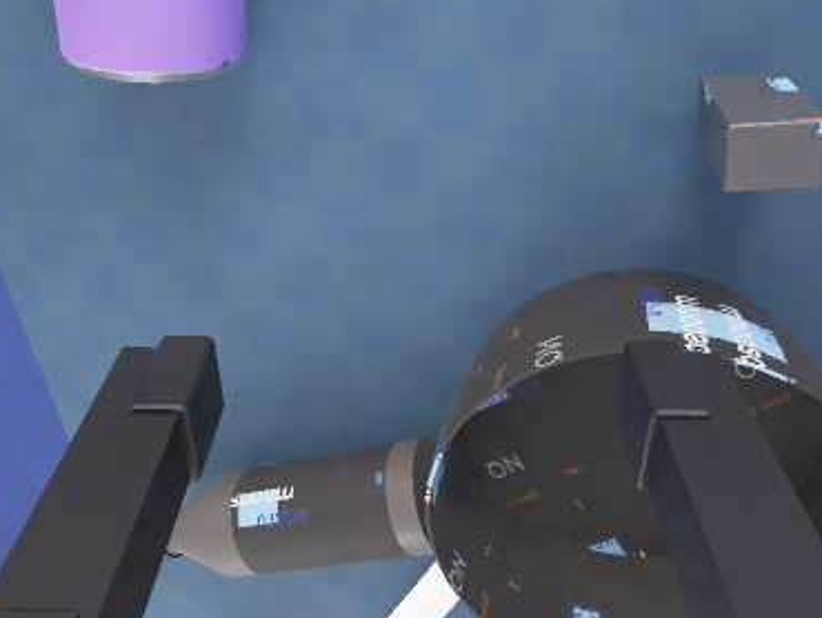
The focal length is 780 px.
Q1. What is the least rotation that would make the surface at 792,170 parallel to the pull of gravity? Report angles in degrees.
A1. 90

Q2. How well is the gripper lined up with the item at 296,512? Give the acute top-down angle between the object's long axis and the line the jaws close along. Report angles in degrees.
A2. 20

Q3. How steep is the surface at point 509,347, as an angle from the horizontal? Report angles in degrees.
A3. 86

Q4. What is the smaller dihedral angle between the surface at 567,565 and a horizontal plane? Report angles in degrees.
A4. 81

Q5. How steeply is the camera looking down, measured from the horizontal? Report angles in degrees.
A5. 58

